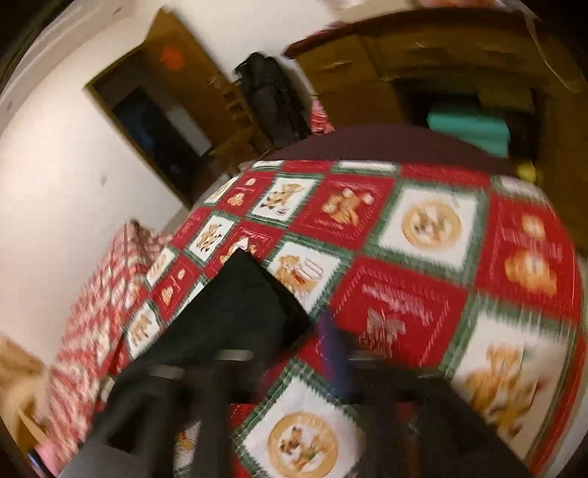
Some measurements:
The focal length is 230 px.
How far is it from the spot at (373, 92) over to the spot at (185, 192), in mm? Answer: 2813
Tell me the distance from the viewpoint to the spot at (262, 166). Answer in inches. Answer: 15.4
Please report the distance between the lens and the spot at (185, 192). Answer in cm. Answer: 273.6
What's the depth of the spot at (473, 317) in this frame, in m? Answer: 0.107
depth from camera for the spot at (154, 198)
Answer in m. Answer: 2.049
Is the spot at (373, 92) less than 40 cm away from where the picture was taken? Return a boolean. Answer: false
